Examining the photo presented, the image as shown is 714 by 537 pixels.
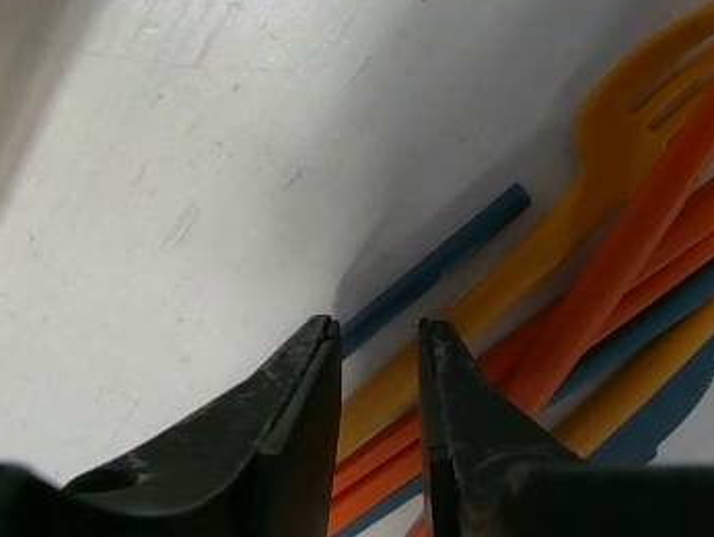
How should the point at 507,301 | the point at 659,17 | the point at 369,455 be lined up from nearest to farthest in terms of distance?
the point at 659,17, the point at 507,301, the point at 369,455

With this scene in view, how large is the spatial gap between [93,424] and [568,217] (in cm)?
11.3

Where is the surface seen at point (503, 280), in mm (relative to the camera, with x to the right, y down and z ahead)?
(27, 2, 145)

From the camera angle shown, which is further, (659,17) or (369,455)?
(369,455)

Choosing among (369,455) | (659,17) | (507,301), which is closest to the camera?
(659,17)

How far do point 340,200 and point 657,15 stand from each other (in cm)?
6.2

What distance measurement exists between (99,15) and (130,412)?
0.282ft

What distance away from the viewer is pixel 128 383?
174mm

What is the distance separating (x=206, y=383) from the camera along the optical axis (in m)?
0.17

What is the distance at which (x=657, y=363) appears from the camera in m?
0.15

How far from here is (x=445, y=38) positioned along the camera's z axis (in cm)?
12.8

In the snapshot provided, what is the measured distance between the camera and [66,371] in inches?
6.86

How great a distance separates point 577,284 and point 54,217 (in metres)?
0.10

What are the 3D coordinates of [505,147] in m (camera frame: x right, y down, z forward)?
(0.026, -0.021, 0.137)

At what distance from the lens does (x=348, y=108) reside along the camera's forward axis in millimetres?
137

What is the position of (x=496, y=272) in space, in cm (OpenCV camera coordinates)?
(2.5, 0.1, 14.5)

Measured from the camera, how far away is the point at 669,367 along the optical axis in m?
0.15

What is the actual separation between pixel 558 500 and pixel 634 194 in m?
0.11

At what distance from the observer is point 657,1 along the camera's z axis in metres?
0.12

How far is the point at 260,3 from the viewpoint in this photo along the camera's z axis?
129mm

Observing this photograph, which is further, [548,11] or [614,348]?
[614,348]

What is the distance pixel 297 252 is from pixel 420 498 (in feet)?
0.22
